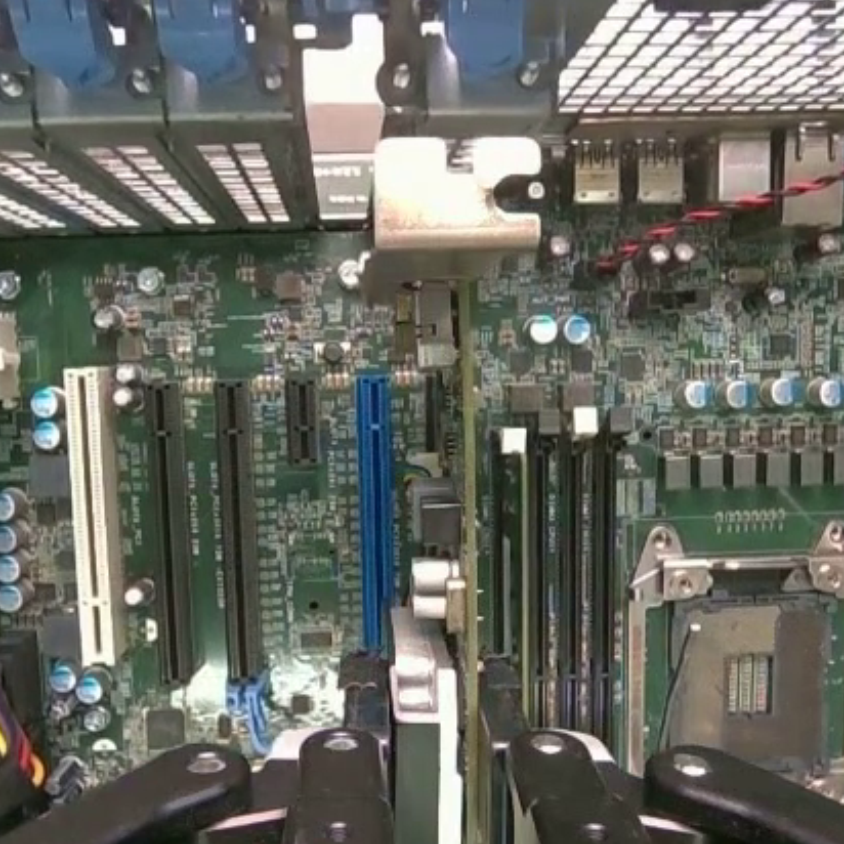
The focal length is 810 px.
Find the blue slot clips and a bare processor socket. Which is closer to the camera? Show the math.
Blue slot clips: pixel (50, 19), depth ≈ 11.1 cm
Bare processor socket: pixel (746, 652), depth ≈ 24.9 cm
Compare the depths: 11.1 < 24.9
Closer: blue slot clips
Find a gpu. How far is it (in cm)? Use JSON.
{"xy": [431, 754], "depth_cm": 12.6}
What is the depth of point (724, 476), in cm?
24.3
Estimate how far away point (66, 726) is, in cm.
24.4
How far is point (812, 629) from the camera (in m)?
0.250
